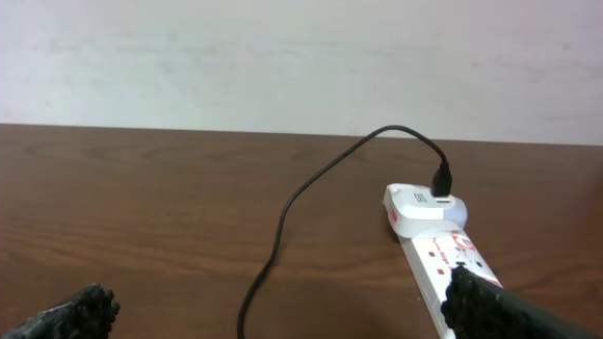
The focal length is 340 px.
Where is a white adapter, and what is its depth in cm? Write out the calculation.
Position in the image: (426, 217)
Opposite edges: (411, 269), (472, 242)
Size in the image = √((472 - 411)² + (269 - 242)²) = 67 px
True size ≈ 6.7 cm
Depth = focal length · true size / size in the image = 340 · 6.7 / 67 = 34.0 cm
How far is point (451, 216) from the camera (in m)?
0.325
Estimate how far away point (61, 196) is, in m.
0.439
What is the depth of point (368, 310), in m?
0.291
